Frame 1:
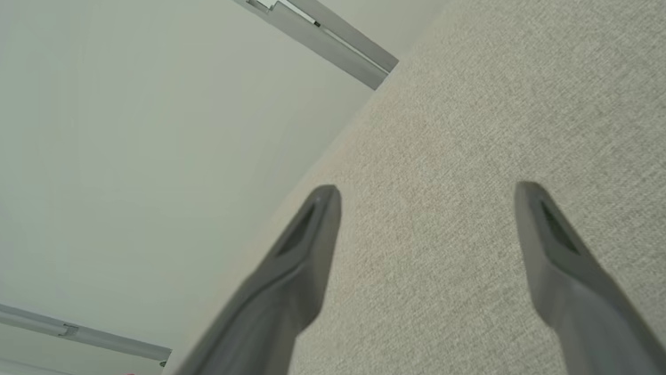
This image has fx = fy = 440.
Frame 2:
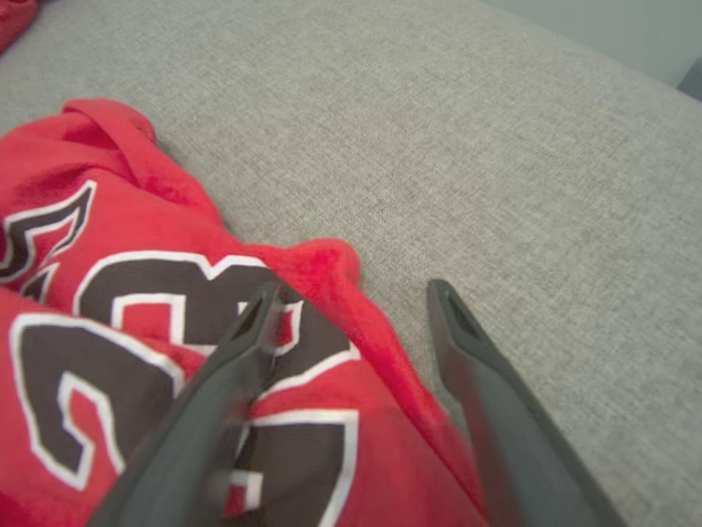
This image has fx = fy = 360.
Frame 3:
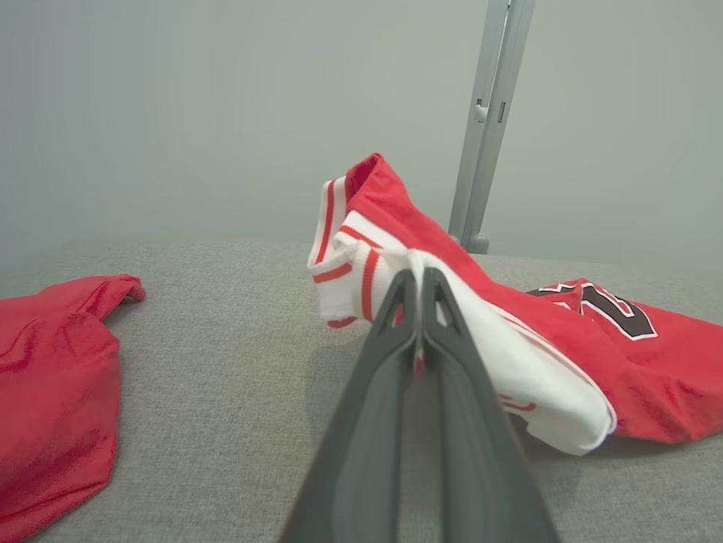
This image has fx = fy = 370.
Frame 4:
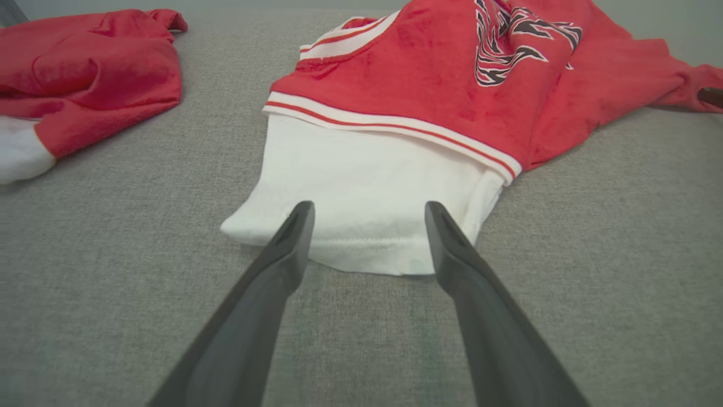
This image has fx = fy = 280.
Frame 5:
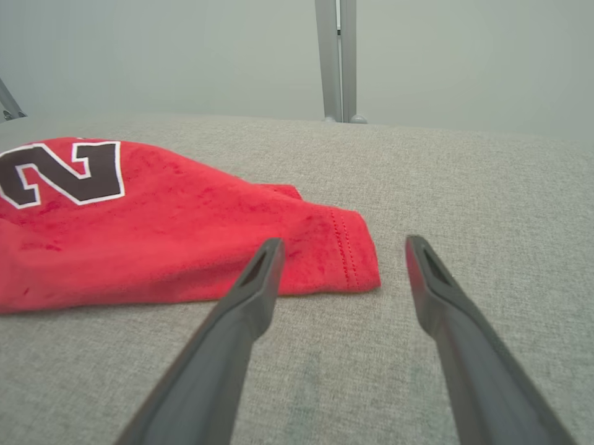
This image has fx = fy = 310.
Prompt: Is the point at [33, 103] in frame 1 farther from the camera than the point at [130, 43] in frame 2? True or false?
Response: true

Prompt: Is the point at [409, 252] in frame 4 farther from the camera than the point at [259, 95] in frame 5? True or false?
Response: false

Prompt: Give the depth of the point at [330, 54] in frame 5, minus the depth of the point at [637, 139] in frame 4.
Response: 412mm

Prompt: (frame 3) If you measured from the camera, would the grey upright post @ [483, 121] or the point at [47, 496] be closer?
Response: the point at [47, 496]

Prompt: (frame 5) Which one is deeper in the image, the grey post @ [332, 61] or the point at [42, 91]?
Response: the point at [42, 91]

